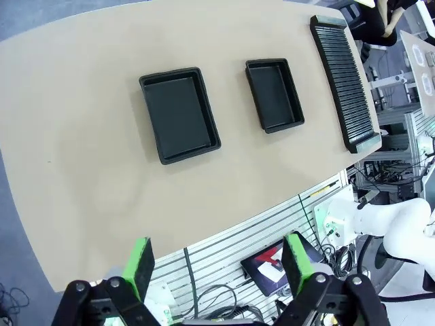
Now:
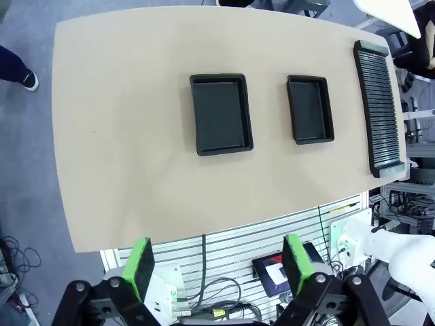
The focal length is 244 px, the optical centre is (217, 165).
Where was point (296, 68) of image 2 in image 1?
[253, 53]
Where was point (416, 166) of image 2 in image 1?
[386, 133]
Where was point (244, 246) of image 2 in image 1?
[229, 248]
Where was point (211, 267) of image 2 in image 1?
[199, 277]
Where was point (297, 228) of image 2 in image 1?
[280, 219]
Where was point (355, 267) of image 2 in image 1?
[347, 246]
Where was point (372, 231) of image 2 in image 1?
[358, 208]
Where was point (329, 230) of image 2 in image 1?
[313, 214]
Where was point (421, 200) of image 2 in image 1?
[397, 166]
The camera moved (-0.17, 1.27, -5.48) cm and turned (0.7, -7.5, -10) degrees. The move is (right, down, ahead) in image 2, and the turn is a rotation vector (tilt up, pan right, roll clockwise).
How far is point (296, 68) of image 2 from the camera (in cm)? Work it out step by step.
Same point in image 1: (253, 53)
Lens distortion: too large to triangulate
Depth by eye ≈ 64.2 cm
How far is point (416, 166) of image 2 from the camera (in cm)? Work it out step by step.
Same point in image 1: (386, 133)
Lens distortion: too large to triangulate
Depth by eye ≈ 155.8 cm
